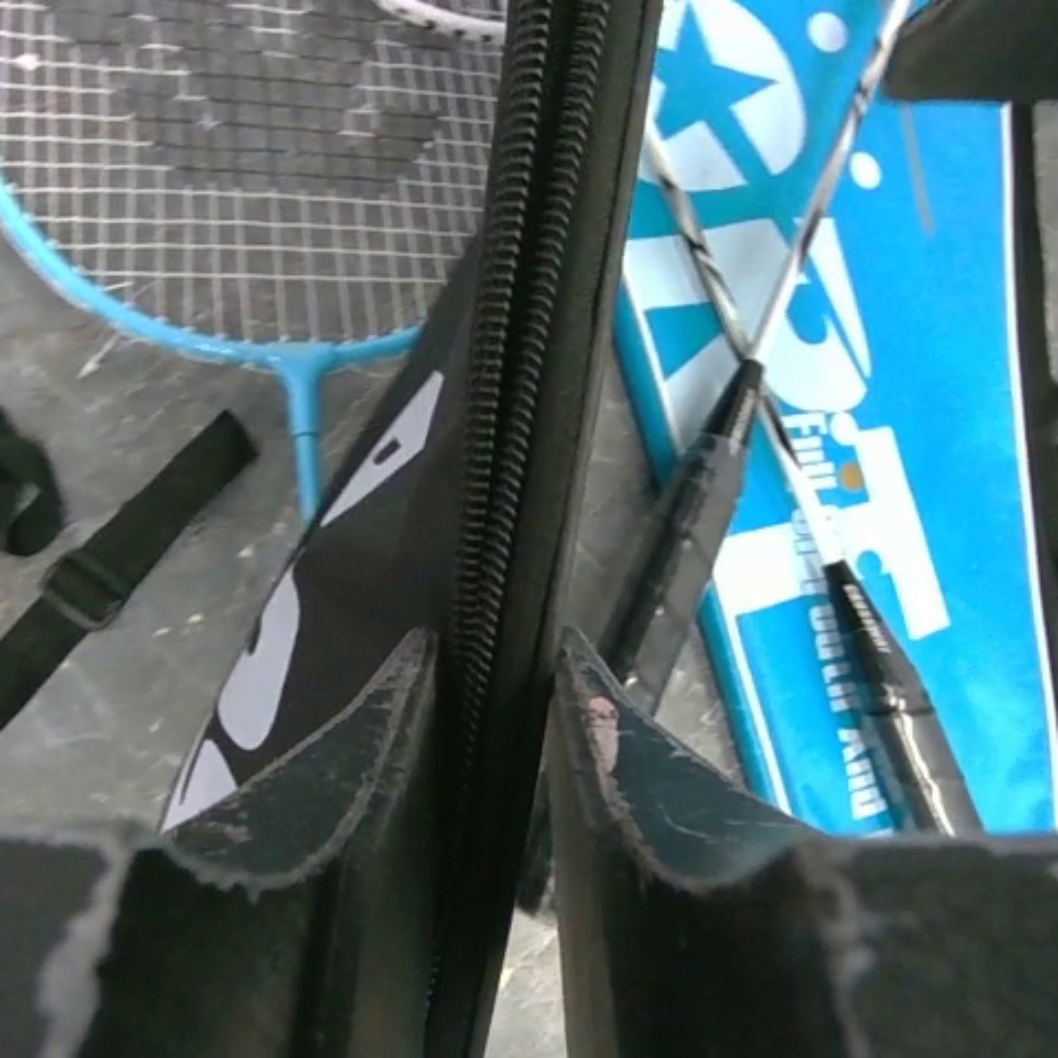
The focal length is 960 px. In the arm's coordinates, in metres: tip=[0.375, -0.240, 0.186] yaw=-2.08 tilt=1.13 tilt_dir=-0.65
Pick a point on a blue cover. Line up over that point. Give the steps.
Blue cover: pixel (891, 362)
Where the gripper would land: (494, 651)
Error right in the image ≈ 0.212 m
Error up in the image ≈ 0.137 m
Image right, in the arm's axes = (cos(yaw), sin(yaw)) = (cos(-2.08), sin(-2.08)) = (-0.487, -0.873)
Image up, in the arm's axes = (-sin(yaw), cos(yaw)) = (0.873, -0.487)
Move = error right * image right + error up * image up = 0.212 * (-0.487, -0.873) + 0.137 * (0.873, -0.487) = (0.016, -0.252) m
Target = tip + move = (0.375, -0.240) + (0.016, -0.252) = (0.391, -0.492) m
Distance to move = sqrt(0.016^2 + (-0.252)^2) = 0.253 m
Already lined up (within 0.02 m)? 0.253 >= 0.02, so no
